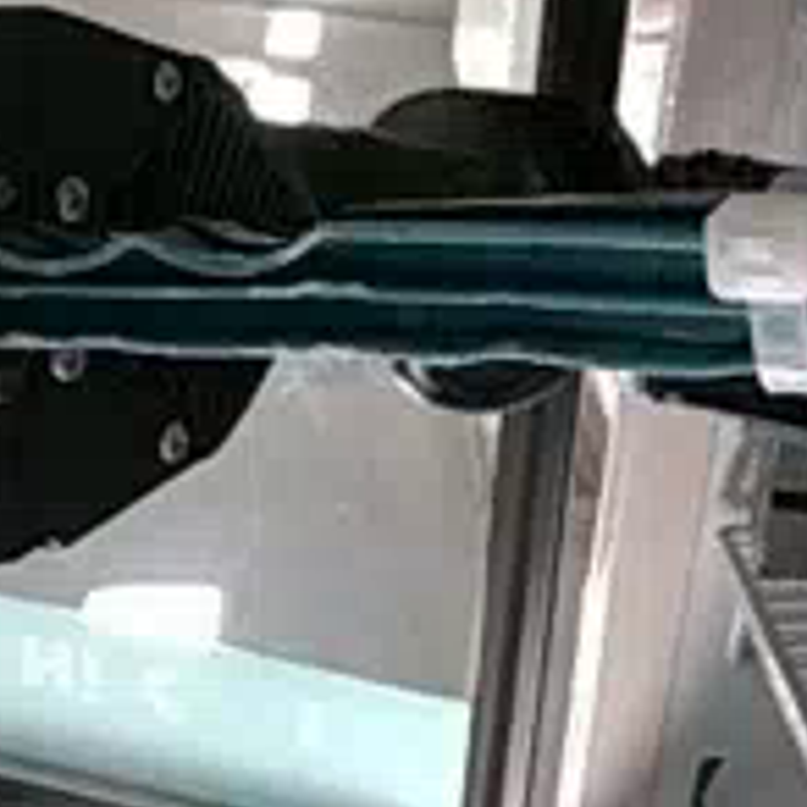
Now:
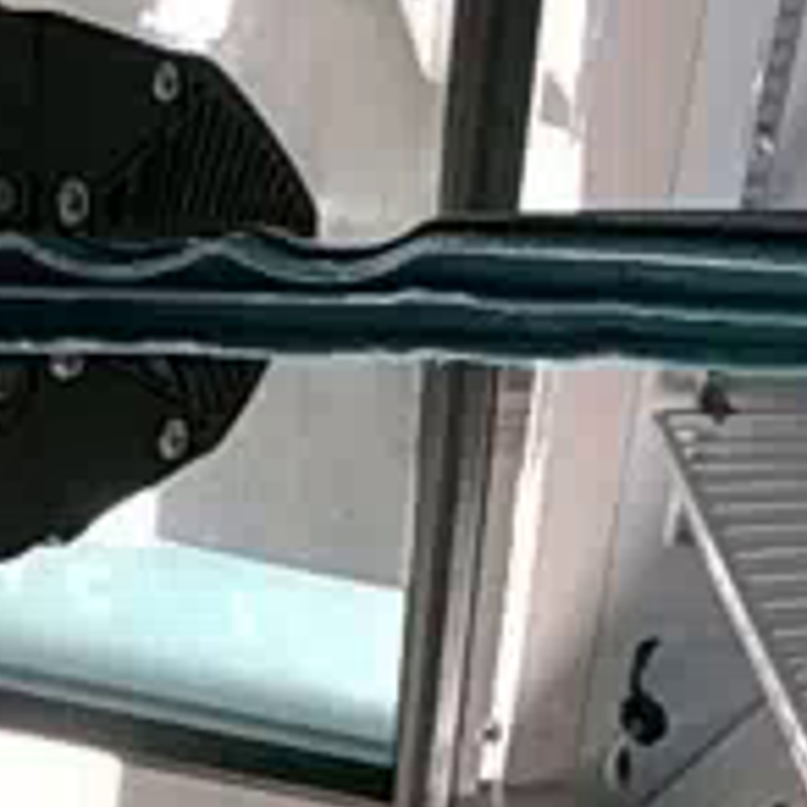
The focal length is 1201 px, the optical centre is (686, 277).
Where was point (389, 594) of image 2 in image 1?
[455, 705]
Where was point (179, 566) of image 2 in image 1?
[246, 675]
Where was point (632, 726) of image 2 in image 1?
out of view
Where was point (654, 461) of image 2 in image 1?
[718, 576]
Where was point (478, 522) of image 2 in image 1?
[544, 632]
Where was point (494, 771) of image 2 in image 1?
out of view
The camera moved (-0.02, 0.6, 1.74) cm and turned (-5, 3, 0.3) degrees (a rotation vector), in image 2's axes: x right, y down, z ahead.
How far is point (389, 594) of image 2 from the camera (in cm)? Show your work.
In image 1: (455, 705)
Lens distortion: small
Corrected for the turn = (455, 705) rotated by (5, -3, -0.3) degrees = (398, 596)
Parallax in x = 398 - 389 = 9 px, too small to triangulate
Depth ≈ 72.5 cm
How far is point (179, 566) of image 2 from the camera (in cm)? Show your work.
In image 1: (246, 675)
Lens distortion: small
Corrected for the turn = (246, 675) rotated by (5, -3, -0.3) degrees = (187, 571)
Parallax in x = 187 - 179 = 8 px, too small to triangulate
Depth ≈ 72.5 cm
